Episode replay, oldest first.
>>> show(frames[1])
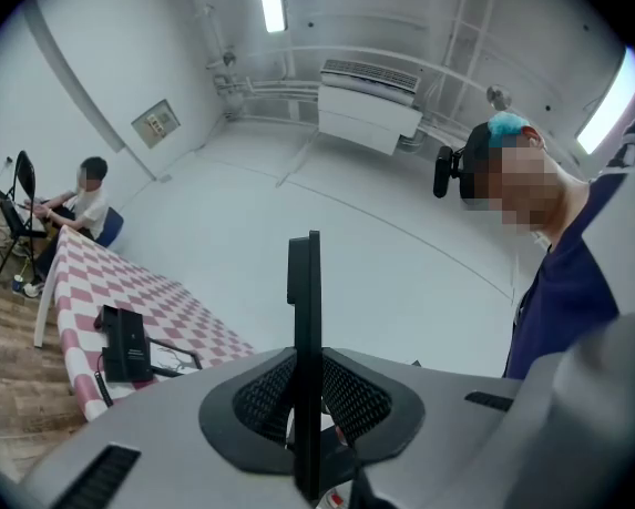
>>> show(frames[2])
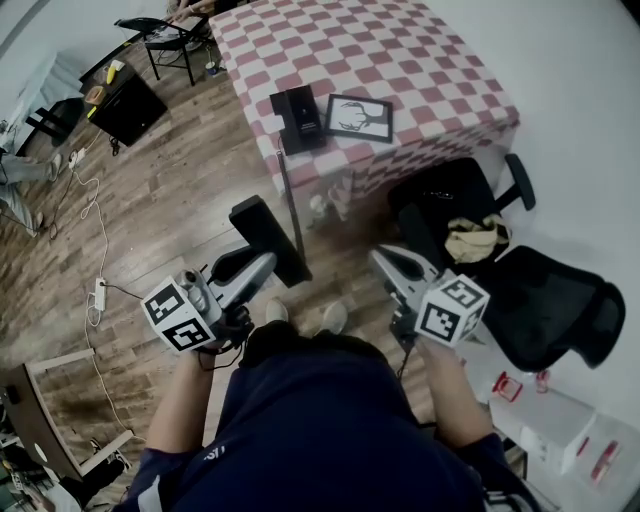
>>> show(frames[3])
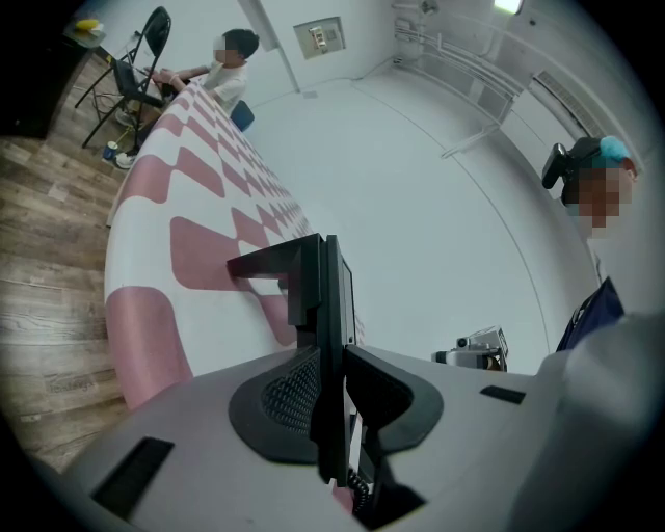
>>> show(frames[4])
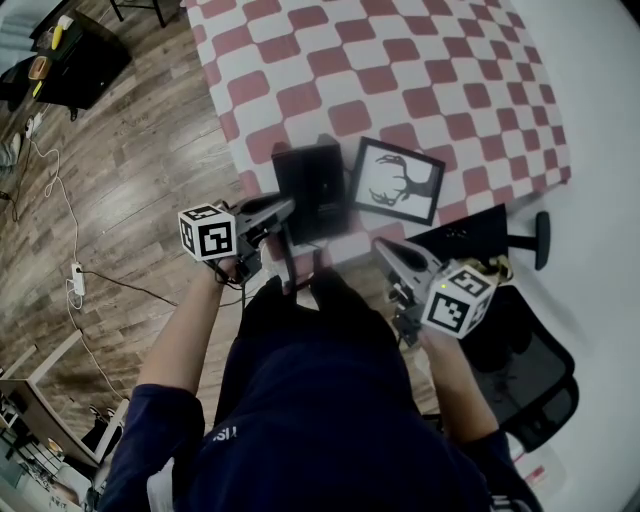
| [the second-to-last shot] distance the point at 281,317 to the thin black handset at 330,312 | 0.10 meters |
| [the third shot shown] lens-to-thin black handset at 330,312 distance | 0.10 meters |
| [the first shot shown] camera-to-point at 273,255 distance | 1.26 meters |
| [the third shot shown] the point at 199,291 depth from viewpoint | 0.09 meters |
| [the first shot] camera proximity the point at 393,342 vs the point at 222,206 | The point at 393,342 |
